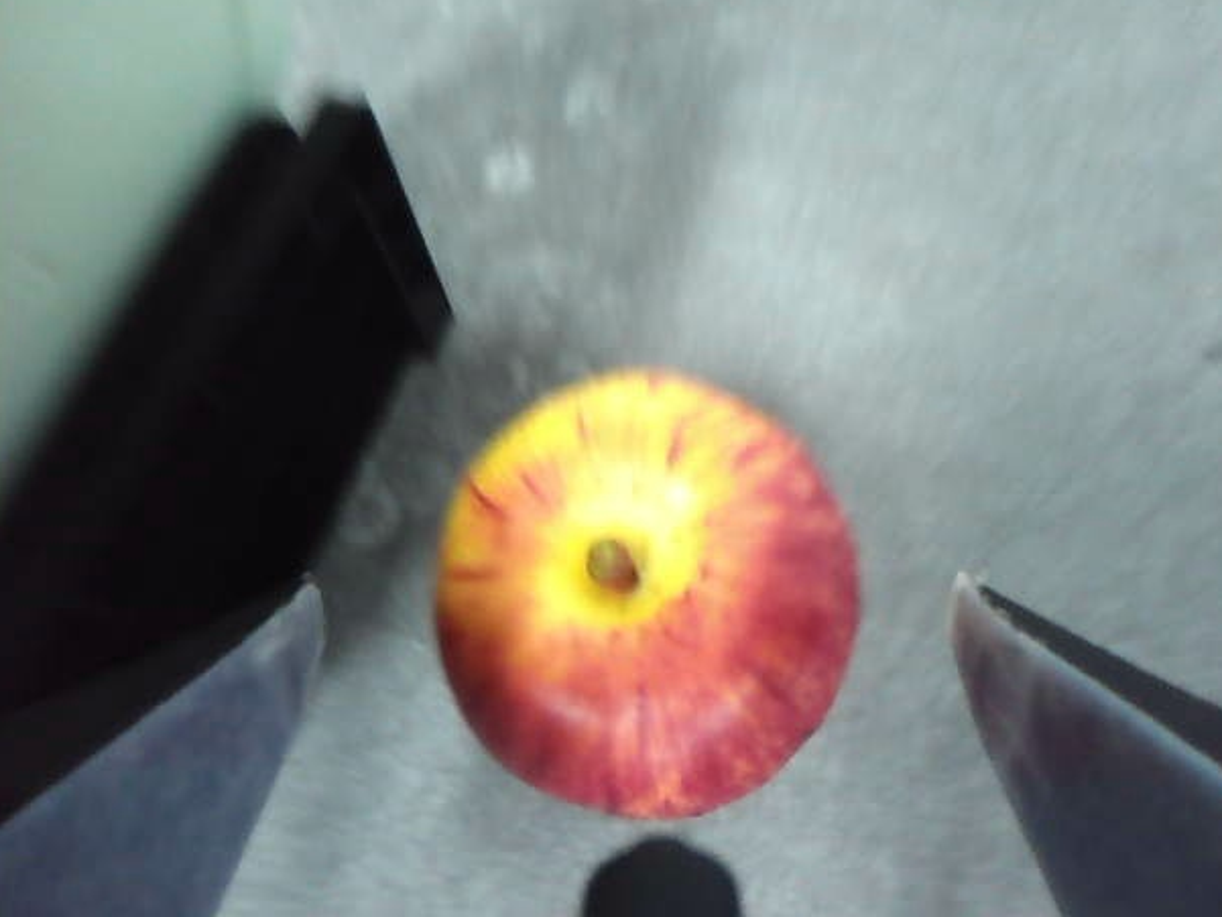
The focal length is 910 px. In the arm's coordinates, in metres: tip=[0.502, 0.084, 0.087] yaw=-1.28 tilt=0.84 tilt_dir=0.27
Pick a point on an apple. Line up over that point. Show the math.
Apple: pixel (649, 588)
Going straight down, the gripper lands at: (647, 605)
Gap right in the image ≈ 0.001 m
Gap up in the image ≈ 0.002 m
Image right, in the arm's axes = (cos(yaw), sin(yaw)) = (cos(-1.28), sin(-1.28)) = (0.287, -0.958)
Image up, in the arm's axes = (-sin(yaw), cos(yaw)) = (0.958, 0.287)
Move = gap right × image right + gap up × image up = 0.001 × (0.287, -0.958) + 0.002 × (0.958, 0.287) = (0.002, 0.000) m
Target = tip + move = (0.502, 0.084) + (0.002, 0.000) = (0.504, 0.084) m
Distance to move = √(0.002² + 0.000²) = 0.002 m
Lined up to begin with (within 0.02 m)? 0.002 < 0.02, so yes
